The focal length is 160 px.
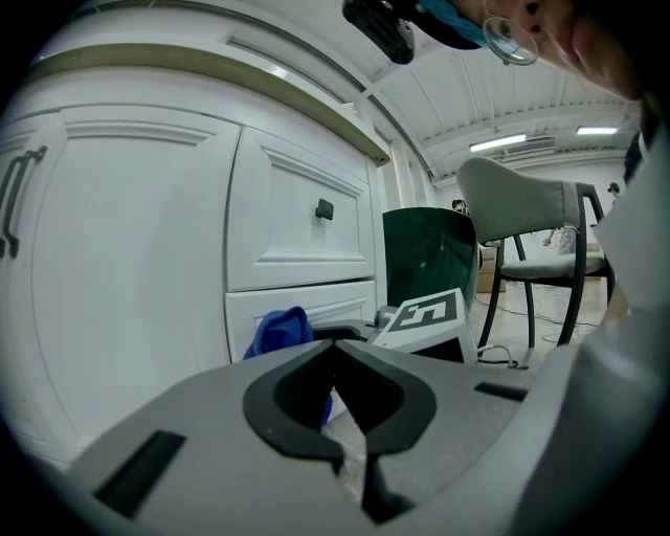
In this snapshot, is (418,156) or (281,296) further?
(418,156)

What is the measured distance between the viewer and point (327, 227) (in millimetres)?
273

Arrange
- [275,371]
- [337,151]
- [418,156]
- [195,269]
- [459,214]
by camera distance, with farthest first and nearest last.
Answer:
[418,156] → [459,214] → [337,151] → [195,269] → [275,371]

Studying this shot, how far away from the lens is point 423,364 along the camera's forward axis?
0.067 meters

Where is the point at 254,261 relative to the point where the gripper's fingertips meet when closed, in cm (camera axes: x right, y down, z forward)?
(-10.5, -5.8, 6.8)

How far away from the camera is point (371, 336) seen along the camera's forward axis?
16.7 centimetres

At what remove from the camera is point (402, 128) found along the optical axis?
212.1 cm

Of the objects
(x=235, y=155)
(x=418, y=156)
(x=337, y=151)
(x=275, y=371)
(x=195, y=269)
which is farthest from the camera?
(x=418, y=156)

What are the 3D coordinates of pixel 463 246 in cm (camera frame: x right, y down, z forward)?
(57.1, -8.2, 59.3)

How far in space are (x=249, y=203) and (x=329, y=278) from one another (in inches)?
6.40

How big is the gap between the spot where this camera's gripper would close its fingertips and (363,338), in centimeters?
7.0

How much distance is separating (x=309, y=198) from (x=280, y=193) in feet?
0.175

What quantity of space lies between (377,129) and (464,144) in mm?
2043

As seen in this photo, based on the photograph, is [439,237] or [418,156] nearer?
[439,237]

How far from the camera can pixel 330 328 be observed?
203mm

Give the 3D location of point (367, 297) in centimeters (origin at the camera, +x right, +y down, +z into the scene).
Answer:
(6.9, 7.1, 33.1)

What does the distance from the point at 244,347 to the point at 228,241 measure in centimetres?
12.4

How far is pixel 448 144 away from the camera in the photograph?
7.824 feet

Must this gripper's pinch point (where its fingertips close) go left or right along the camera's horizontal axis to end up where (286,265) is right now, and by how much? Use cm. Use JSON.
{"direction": "left", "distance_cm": 7.5}

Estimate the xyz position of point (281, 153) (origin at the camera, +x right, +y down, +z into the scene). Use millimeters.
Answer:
(-83, -168, 202)

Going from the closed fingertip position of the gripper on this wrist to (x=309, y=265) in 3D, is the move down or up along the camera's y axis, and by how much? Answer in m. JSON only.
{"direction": "up", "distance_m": 0.053}

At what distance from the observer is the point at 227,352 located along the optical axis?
144 millimetres

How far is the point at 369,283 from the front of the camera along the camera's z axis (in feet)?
1.113

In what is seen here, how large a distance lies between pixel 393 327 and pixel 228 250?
183 mm

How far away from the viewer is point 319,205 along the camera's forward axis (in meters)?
0.238

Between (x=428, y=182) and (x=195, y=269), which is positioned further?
(x=428, y=182)

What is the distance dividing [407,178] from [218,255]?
9.534 ft
